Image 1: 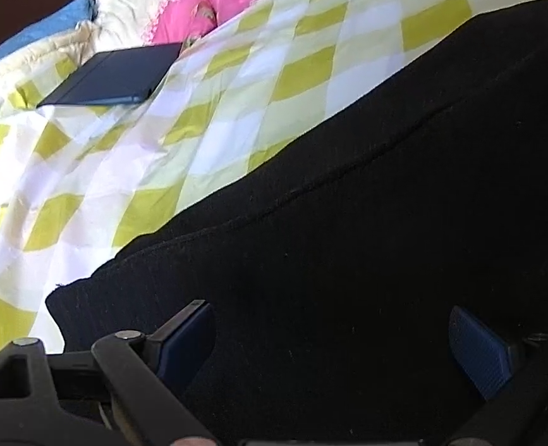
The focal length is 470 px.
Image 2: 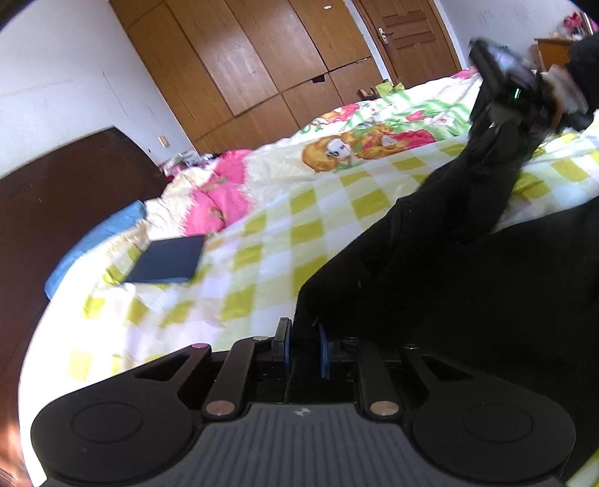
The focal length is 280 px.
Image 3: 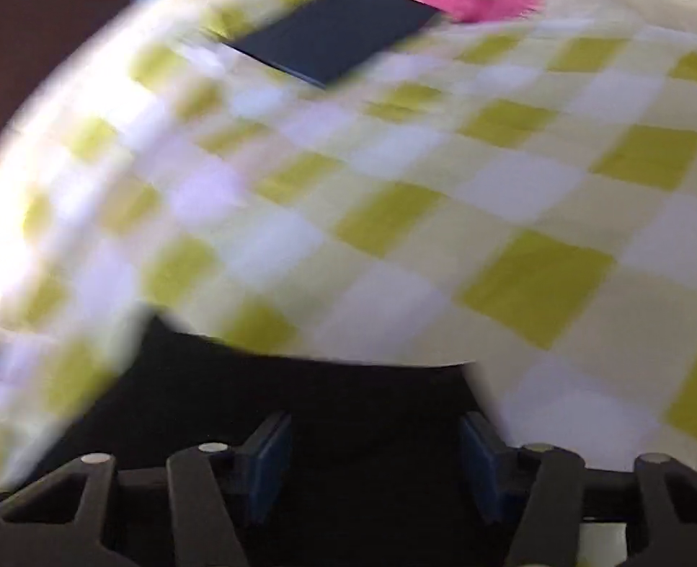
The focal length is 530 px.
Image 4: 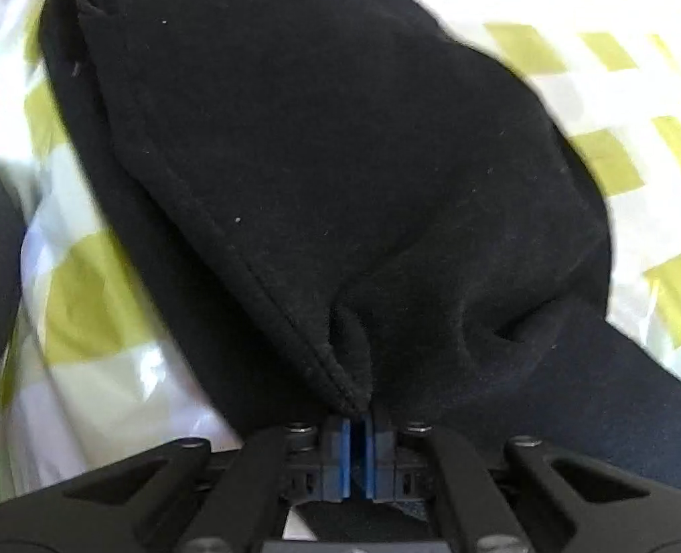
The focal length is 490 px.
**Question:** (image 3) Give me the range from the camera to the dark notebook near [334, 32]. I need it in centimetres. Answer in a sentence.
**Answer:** From the look of it, the dark notebook near [334, 32] is 59.4 centimeters from the camera.

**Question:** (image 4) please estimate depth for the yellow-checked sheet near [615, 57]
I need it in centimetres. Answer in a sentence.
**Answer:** From the lens, the yellow-checked sheet near [615, 57] is about 36.9 centimeters away.

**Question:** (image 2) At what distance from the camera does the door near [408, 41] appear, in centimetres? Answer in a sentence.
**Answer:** The photo places the door near [408, 41] at a depth of 195.0 centimeters.

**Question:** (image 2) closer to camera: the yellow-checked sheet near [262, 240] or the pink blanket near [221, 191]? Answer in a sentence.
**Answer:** Looking at the yellow-checked sheet near [262, 240] and the pink blanket near [221, 191], what sits nearer the lens is the yellow-checked sheet.

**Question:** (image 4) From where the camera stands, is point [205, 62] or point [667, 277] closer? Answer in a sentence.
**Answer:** Comparing point [205, 62] with point [667, 277], the nearer to the camera is point [205, 62].

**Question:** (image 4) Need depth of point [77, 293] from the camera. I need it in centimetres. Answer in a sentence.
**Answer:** Seen from the camera, point [77, 293] lies at a depth of 19.5 centimeters.

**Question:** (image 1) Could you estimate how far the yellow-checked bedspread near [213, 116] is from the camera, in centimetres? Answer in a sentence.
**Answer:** Relative to the camera, the yellow-checked bedspread near [213, 116] sits at a depth of 38.0 centimeters.

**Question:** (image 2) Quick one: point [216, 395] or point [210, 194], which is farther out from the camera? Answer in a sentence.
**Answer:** Of the pair point [210, 194] and point [216, 395], the one farther out is point [210, 194].

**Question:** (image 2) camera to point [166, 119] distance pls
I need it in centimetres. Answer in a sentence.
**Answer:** In camera coordinates, point [166, 119] has a depth of 178.8 centimeters.

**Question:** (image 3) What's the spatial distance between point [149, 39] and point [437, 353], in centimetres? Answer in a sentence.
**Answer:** As the crow flies, point [149, 39] to point [437, 353] is 53.9 centimeters.

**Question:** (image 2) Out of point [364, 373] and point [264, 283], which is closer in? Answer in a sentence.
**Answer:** Measured from the camera, the closer of point [364, 373] and point [264, 283] is point [364, 373].

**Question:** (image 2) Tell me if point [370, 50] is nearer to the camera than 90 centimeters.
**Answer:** no

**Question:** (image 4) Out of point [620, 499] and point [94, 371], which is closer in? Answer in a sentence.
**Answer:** Between point [620, 499] and point [94, 371], the lens is nearest to point [620, 499].

